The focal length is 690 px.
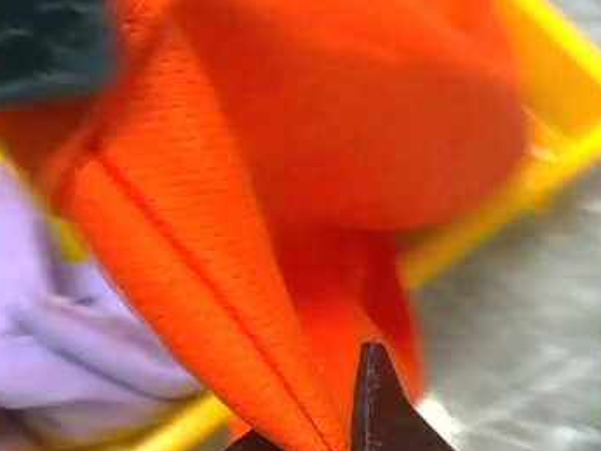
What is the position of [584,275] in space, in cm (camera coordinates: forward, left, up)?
(35.9, -15.5, -2.7)

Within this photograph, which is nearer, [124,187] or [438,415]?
[124,187]

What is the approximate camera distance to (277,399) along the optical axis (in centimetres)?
8.8

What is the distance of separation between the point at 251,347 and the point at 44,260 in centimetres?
27.6

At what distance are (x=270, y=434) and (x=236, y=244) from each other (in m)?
0.025

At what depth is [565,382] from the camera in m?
0.337

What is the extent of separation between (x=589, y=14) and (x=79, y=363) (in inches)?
14.37

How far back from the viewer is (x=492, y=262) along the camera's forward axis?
0.369 m

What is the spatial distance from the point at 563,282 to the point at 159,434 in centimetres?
22.1

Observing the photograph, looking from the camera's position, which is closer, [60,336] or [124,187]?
[124,187]

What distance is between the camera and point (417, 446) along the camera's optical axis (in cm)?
8.5

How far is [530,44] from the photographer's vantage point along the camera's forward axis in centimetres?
37.4

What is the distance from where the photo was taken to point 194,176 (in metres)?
0.086

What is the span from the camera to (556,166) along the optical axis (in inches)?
12.58

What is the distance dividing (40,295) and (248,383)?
0.780 ft

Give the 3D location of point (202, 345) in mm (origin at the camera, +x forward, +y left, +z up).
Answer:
(88, 12, -15)

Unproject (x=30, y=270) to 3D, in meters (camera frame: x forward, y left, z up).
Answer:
(0.330, 0.123, -0.022)

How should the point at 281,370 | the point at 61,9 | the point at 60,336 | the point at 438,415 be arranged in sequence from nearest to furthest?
the point at 61,9 → the point at 281,370 → the point at 60,336 → the point at 438,415

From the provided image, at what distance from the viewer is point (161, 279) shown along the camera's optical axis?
0.283 ft

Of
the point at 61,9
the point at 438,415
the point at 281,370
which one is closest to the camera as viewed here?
the point at 61,9

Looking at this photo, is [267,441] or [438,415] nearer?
[267,441]

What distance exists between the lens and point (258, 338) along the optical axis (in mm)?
88

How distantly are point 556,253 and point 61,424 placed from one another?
10.39 inches
